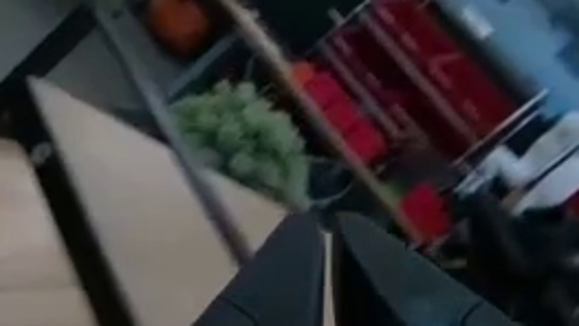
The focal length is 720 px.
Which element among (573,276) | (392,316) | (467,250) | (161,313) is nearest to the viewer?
(392,316)

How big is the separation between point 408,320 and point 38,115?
0.184 meters

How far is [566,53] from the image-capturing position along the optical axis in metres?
3.964

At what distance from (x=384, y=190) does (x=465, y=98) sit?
1.104 metres

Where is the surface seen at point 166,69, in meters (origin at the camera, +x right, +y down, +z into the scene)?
(-0.754, -0.574, 4.318)

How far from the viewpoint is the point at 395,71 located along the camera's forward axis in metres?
3.898

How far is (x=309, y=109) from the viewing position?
3.206m

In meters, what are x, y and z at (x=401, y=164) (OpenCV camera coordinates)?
(0.501, 0.002, 3.225)

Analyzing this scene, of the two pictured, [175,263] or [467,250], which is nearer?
[175,263]

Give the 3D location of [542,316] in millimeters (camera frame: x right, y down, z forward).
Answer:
(204, 123, 586)

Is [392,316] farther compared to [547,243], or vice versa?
[547,243]

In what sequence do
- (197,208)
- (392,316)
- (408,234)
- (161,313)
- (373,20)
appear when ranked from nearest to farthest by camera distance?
(392,316), (161,313), (197,208), (408,234), (373,20)

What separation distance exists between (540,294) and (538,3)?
373.8cm

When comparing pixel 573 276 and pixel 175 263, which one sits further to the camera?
pixel 573 276

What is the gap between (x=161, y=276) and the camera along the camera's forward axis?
21.5cm

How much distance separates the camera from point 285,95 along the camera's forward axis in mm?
3568

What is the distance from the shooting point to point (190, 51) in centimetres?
431.1

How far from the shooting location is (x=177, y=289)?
0.217 metres

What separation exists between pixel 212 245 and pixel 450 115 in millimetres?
3707

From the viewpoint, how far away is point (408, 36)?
12.833 feet

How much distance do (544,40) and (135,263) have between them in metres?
4.103

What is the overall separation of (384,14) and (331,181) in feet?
3.281

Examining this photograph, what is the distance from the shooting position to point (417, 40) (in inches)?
154.06
